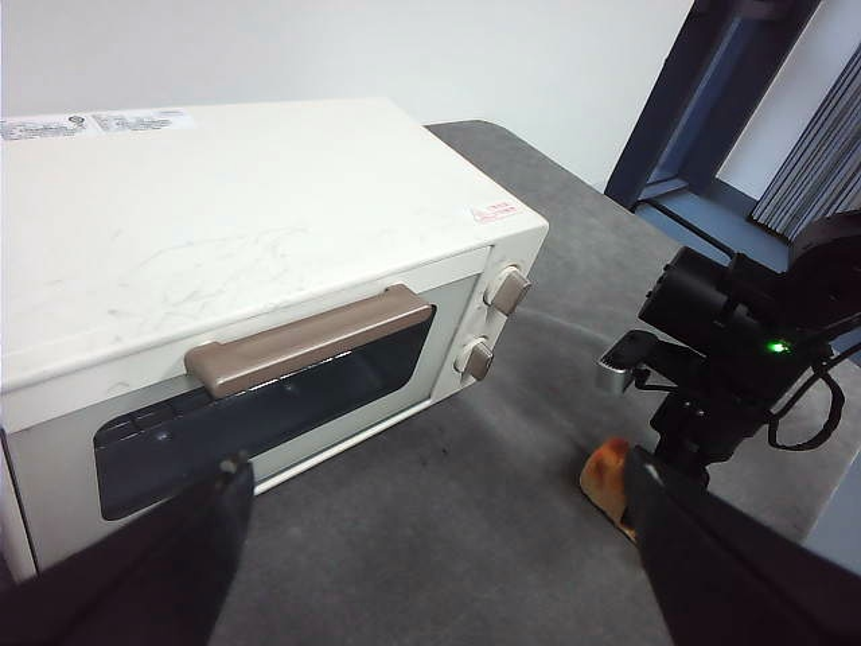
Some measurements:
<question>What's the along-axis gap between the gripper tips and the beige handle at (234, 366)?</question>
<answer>15.0 cm.</answer>
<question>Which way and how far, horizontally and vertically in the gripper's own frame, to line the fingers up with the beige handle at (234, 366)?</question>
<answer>Left by 9.5 cm; down by 4.6 cm.</answer>
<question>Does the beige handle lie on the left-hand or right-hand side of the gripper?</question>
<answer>Left.</answer>
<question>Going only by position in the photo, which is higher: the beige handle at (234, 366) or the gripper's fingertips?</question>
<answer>The beige handle at (234, 366).</answer>
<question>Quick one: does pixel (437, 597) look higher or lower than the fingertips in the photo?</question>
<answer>Lower.</answer>
